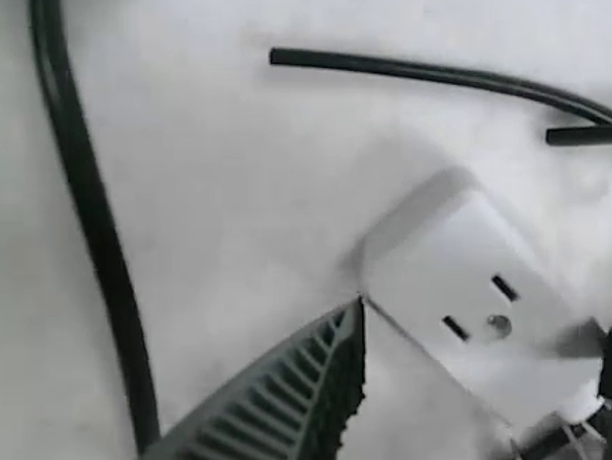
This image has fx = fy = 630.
The white single-socket outlet block measures 2.9 centimeters across.
In the real world, the longest dimension of the white single-socket outlet block is about 5.5 centimeters.
